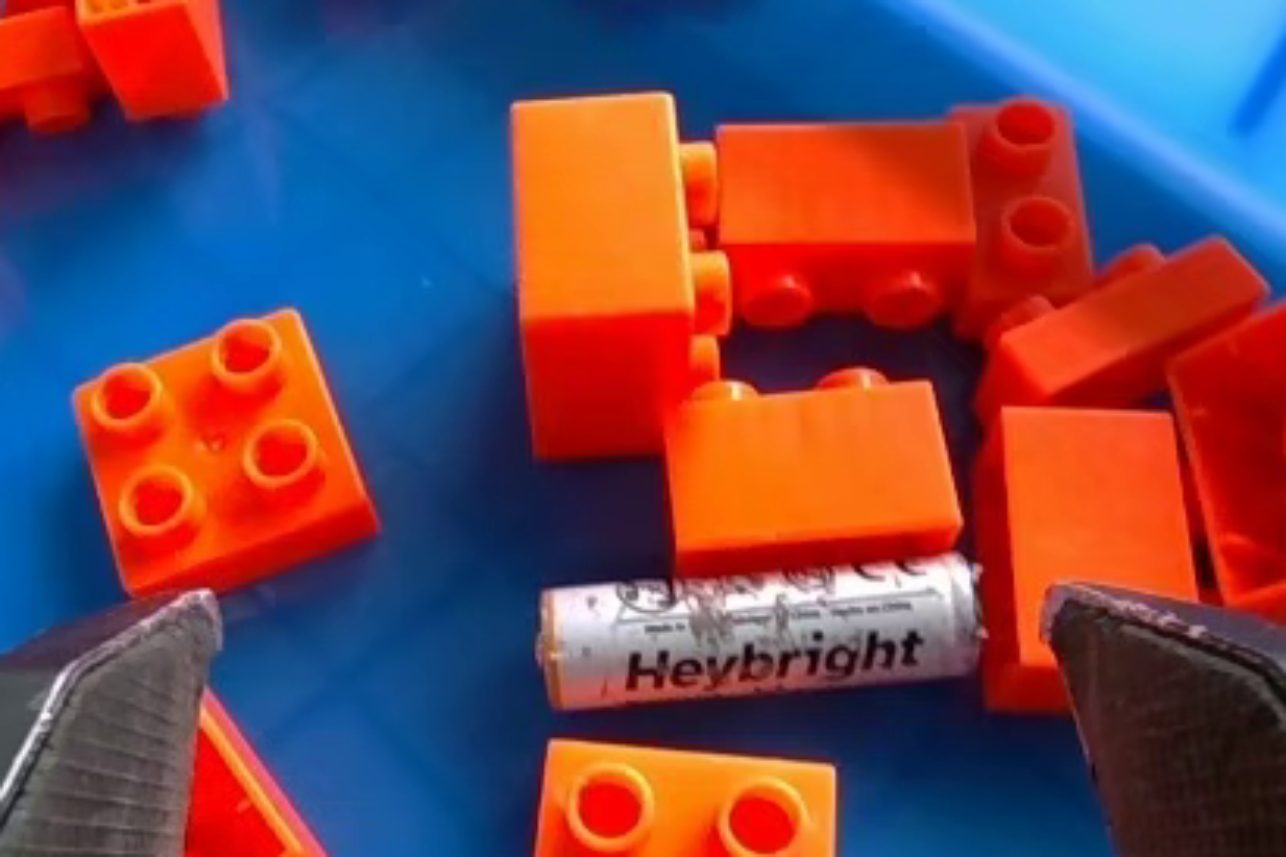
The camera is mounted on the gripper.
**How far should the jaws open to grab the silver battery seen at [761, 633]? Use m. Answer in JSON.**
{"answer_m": 0.013}

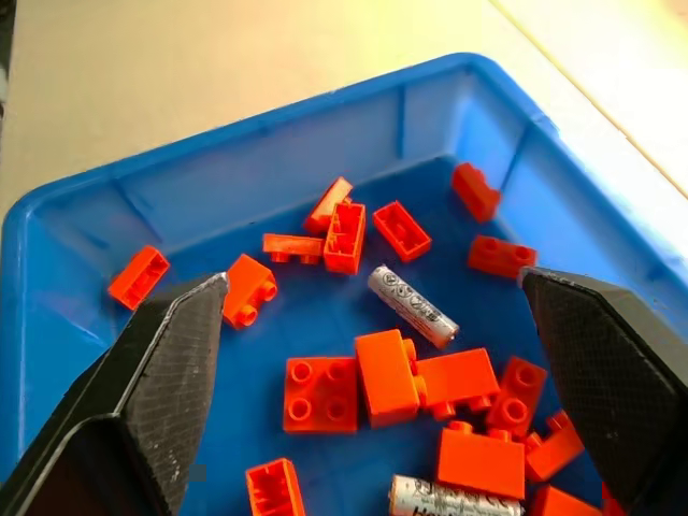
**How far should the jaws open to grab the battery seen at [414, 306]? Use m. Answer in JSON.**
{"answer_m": 0.013}

